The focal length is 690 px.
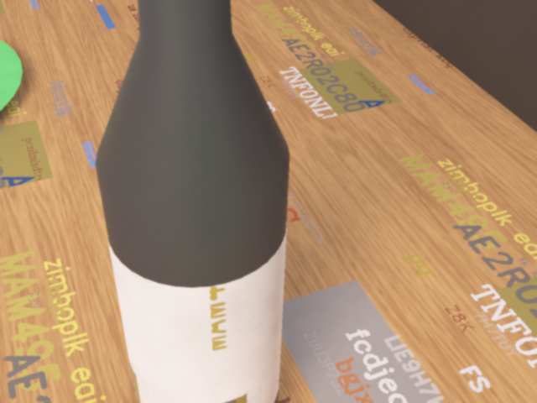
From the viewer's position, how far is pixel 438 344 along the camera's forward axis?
1.431ft

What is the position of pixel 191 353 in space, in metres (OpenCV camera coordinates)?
(-0.032, 0.064, 0.292)

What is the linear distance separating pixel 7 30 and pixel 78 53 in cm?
10.1

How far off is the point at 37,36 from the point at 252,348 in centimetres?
56.0

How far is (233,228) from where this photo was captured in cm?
25.2

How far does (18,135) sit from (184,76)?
420 millimetres

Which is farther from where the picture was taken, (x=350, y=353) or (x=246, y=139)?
(x=350, y=353)

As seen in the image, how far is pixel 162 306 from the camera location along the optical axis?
0.28 m

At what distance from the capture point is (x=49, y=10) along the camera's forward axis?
0.80 metres

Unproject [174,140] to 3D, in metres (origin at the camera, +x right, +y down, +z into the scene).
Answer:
(-0.032, -0.021, 0.235)

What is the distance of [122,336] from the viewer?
17.17 inches

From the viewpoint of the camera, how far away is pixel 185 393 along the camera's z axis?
12.23 inches

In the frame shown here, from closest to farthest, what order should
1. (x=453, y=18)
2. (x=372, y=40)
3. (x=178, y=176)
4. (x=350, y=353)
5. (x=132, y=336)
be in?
(x=178, y=176) < (x=132, y=336) < (x=350, y=353) < (x=453, y=18) < (x=372, y=40)

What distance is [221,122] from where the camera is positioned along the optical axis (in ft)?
0.78

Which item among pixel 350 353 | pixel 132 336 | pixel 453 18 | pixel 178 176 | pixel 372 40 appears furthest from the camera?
pixel 372 40

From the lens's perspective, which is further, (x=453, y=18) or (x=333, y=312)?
(x=453, y=18)

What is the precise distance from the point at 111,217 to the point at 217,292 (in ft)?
0.17

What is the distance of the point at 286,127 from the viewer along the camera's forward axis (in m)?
0.62

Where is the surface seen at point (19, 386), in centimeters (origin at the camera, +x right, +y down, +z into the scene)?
(-14.6, 10.9, 40.6)

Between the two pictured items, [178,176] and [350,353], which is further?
[350,353]

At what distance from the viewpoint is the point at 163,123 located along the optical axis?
0.23 m

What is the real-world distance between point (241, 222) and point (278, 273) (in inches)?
1.92

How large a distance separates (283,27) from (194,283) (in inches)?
22.06
